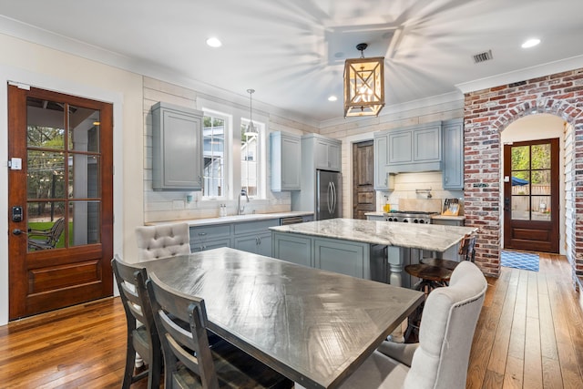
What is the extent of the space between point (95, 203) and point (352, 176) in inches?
178

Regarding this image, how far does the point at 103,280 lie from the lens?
3260 mm

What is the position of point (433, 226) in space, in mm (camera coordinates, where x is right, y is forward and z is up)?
(1536, 3082, -346)

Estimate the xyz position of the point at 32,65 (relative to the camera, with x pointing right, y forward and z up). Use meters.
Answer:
(-2.58, 2.83, 1.29)

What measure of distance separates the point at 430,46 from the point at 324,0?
145 cm

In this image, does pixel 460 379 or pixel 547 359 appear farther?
pixel 547 359

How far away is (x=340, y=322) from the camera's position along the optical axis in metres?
1.08

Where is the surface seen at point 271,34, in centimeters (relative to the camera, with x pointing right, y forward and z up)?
(-21, 291, 164)

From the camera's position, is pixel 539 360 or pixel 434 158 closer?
pixel 539 360

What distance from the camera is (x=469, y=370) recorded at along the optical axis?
199 centimetres

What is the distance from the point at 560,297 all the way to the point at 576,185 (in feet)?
4.47

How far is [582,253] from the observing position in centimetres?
349

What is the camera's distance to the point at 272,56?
11.1 ft

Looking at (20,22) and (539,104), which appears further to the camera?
(539,104)

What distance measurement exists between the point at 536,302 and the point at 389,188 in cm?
263

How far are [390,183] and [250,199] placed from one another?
8.44 feet

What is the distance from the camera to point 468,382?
1854mm

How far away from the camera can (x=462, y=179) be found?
4367 mm

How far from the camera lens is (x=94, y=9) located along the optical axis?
98.3 inches

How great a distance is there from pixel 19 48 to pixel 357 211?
18.0 feet

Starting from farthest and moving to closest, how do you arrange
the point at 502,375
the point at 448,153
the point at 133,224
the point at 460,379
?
the point at 448,153 → the point at 133,224 → the point at 502,375 → the point at 460,379

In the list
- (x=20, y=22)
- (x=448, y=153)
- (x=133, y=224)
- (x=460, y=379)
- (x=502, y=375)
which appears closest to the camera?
(x=460, y=379)

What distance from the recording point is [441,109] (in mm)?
4828
